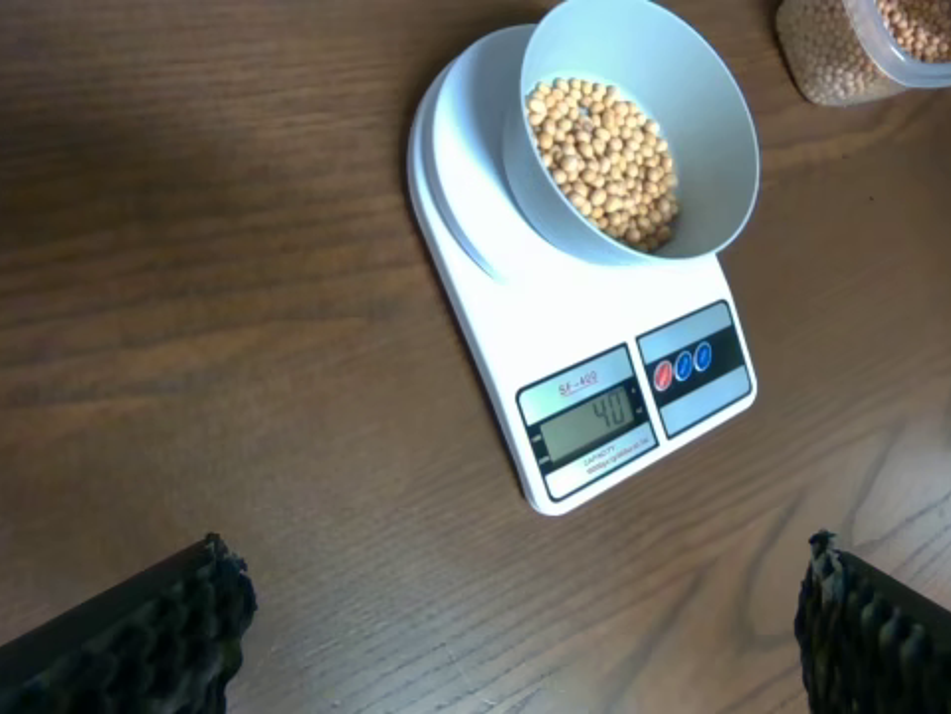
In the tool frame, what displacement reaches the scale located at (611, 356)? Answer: Right by 4.0 cm, down by 6.7 cm, forward by 21.4 cm.
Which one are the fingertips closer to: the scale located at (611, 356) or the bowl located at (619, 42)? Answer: The scale.
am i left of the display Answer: Yes.
